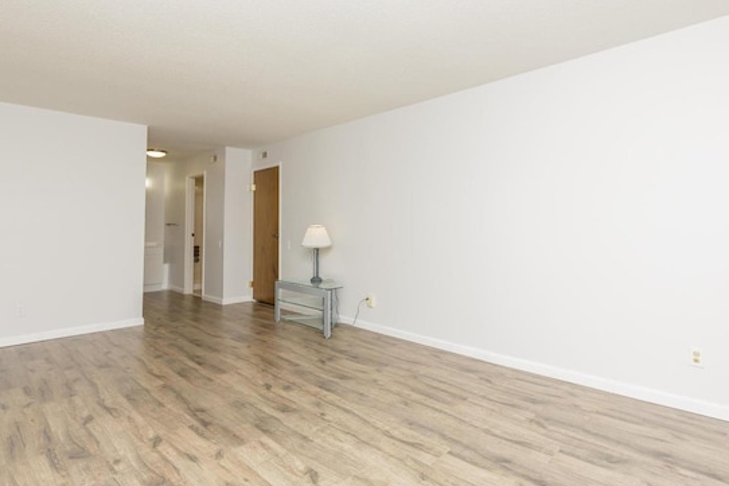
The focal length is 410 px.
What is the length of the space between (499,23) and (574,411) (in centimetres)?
254

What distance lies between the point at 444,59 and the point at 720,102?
5.94 feet

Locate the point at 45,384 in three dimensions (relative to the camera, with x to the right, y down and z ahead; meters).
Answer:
(-2.44, 1.08, 3.25)

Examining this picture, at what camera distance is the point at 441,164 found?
395 cm

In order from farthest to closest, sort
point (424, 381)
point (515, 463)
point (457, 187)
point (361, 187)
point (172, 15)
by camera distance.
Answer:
point (361, 187) → point (457, 187) → point (424, 381) → point (172, 15) → point (515, 463)

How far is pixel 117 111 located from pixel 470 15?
155 inches

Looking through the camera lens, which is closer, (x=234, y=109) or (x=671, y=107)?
(x=671, y=107)

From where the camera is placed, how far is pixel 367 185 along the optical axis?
4717 mm

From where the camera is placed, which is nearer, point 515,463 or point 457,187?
point 515,463

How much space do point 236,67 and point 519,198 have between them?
2.56 metres

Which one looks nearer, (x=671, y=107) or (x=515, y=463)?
(x=515, y=463)

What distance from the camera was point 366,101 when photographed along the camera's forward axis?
4095 millimetres

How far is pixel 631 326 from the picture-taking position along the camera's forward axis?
281 centimetres

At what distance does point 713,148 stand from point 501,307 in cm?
187

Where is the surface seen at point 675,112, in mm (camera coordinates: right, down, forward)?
(2066, -865, 2578)

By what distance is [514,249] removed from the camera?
342 cm

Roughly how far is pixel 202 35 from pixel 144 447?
2.52 m

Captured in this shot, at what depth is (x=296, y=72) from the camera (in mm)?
3310

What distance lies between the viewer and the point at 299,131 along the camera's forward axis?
542 cm

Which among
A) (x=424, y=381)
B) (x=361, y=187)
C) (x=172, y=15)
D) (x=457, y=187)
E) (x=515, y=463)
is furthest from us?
(x=361, y=187)

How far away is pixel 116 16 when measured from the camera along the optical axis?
2.47 meters

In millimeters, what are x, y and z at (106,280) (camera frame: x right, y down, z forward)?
(-3056, 442, 4971)

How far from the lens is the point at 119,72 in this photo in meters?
3.33
